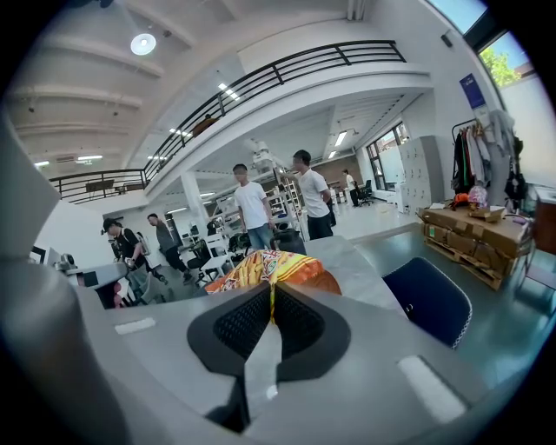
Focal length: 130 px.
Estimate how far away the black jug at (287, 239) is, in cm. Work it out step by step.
Physical size ~ 15.7 cm
Edges: (273, 237), (302, 242)
Apparent size = sqrt((302 - 273)**2 + (242 - 237)**2) = 29 px
Distance = focal length * physical size / apparent size = 130 * 15.7 / 29 = 70.4 cm
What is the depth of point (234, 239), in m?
2.789
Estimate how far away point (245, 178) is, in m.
1.793
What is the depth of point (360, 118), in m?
2.589
